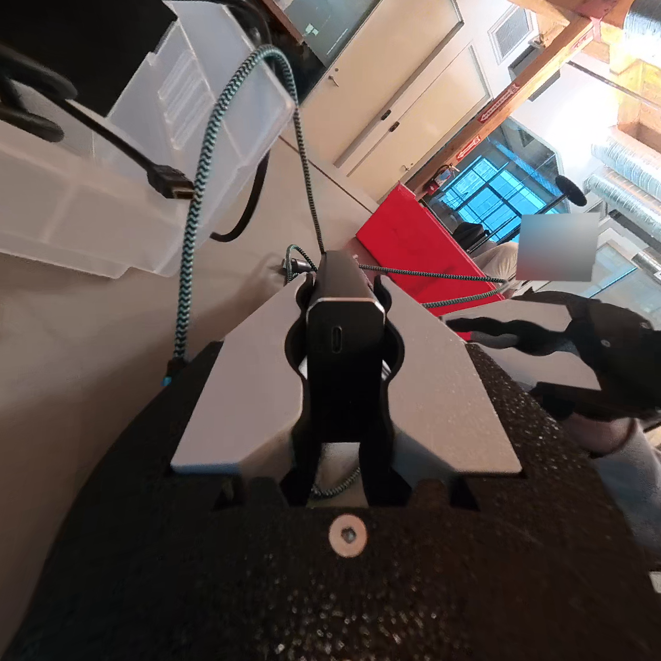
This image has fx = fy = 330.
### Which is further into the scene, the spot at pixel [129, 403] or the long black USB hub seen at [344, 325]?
the spot at pixel [129, 403]

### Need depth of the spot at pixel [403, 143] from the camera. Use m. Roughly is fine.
4.61 metres

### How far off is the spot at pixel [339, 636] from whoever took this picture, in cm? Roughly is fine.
4 centimetres

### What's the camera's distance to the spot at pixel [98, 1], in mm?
155 millimetres

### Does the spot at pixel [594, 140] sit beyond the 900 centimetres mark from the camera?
nope

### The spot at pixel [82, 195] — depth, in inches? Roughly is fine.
4 inches

